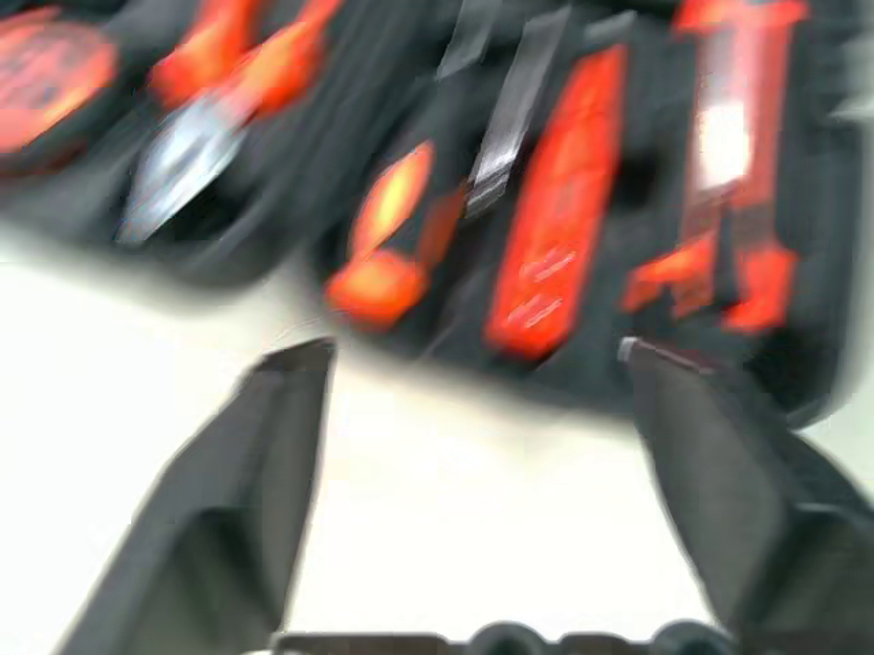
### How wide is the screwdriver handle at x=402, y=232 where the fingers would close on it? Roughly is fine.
Best guess: 27 mm.

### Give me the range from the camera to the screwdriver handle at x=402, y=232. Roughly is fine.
Its depth is about 143 mm.

